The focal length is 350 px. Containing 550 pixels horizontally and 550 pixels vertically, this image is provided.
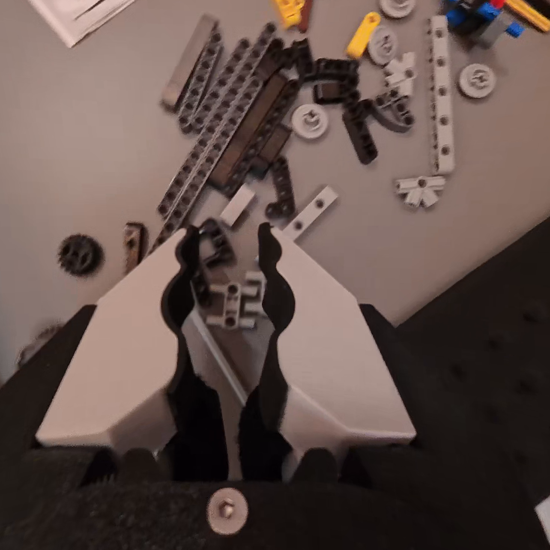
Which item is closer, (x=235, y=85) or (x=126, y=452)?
(x=126, y=452)

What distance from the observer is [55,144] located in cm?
16.8

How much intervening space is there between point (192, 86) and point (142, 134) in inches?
1.41

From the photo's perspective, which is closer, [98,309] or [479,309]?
[98,309]

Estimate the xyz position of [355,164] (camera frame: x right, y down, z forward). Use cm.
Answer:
(4.1, -6.0, 19.3)

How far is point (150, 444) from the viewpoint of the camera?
0.222 ft

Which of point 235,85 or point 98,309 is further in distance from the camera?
point 235,85

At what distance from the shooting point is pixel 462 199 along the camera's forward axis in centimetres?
20.1

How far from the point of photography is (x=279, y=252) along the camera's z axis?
12.2cm

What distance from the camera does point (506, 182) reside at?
205 millimetres

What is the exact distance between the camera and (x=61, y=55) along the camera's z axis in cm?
17.0

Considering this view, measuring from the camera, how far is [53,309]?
16.4 cm

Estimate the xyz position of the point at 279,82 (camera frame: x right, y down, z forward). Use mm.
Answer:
(1, -100, 180)

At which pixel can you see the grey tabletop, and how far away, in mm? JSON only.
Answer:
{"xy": [0, 127], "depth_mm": 164}

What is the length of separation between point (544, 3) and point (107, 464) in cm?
29.3

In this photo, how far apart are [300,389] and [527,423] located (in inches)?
6.16

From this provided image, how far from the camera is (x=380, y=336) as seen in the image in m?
0.09

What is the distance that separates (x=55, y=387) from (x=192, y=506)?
39 millimetres
